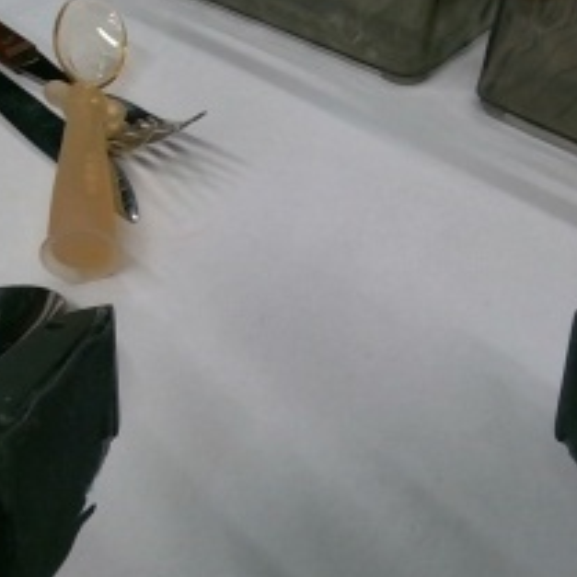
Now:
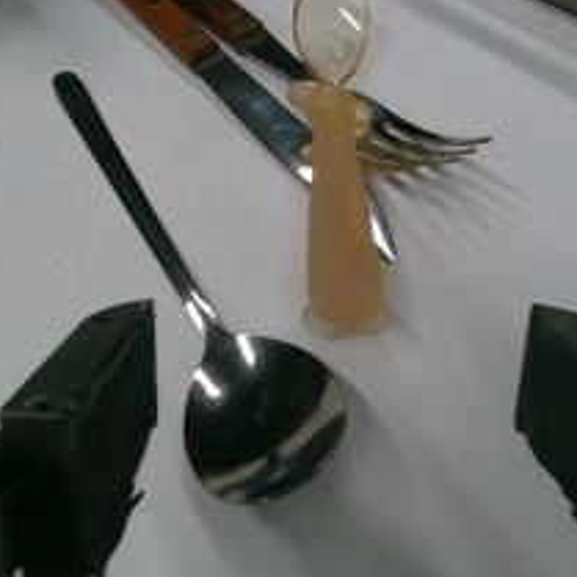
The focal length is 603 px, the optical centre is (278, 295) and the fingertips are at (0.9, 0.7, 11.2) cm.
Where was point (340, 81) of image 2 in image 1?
[98, 86]
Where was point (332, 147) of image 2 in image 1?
[79, 128]
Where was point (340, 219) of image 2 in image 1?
[77, 178]
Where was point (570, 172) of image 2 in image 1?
[286, 146]
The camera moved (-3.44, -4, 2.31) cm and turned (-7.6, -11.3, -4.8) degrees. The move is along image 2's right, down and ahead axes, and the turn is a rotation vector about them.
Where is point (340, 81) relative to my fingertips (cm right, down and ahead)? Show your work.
Match in image 1: (98, 86)
Lens distortion: small
Without the rotation = (98, 86) rotated by (7.6, 11.3, 4.8) degrees = (237, -9)
Parallax in x = 237 - 340 = -103 px
Pixels from centre = 237 - 278 = -41 px
Depth = (focal length * move right - pixels from centre * move ahead) / parallax = (603 * (-3.44) - (-41) * 2.31) / (-103) = (-2074.32 - (-94.71)) / (-103) = -1979.61 / (-103) = 19.2 cm
Right of the camera = (x - centre x) * depth / focal length = (340 - 278) * 19.2 / 603 = 2.0 cm
Down from the camera = (y - centre y) * depth / focal length = (81 - 295) * 19.2 / 603 = -6.8 cm
Offset = (right, down, depth) - fingertips = (2.0, -6.8, 19.2) - (0.9, 0.7, 11.2) = (1.1, -7.5, 8.0) cm
Would the fingertips close on that exact spot? no
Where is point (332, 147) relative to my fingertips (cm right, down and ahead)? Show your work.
Match in image 1: (79, 128)
Lens distortion: small
Without the rotation = (79, 128) rotated by (7.6, 11.3, 4.8) degrees = (216, 36)
Parallax in x = 216 - 332 = -116 px
Pixels from centre = 216 - 278 = -62 px
Depth = (focal length * move right - pixels from centre * move ahead) / parallax = (603 * (-3.44) - (-62) * 2.31) / (-116) = (-2074.32 - (-143.22)) / (-116) = -1931.1 / (-116) = 16.6 cm
Right of the camera = (x - centre x) * depth / focal length = (332 - 278) * 16.6 / 603 = 1.5 cm
Down from the camera = (y - centre y) * depth / focal length = (147 - 295) * 16.6 / 603 = -4.1 cm
Offset = (right, down, depth) - fingertips = (1.5, -4.1, 16.6) - (0.9, 0.7, 11.2) = (0.6, -4.8, 5.4) cm
Would the fingertips close on that exact spot? no
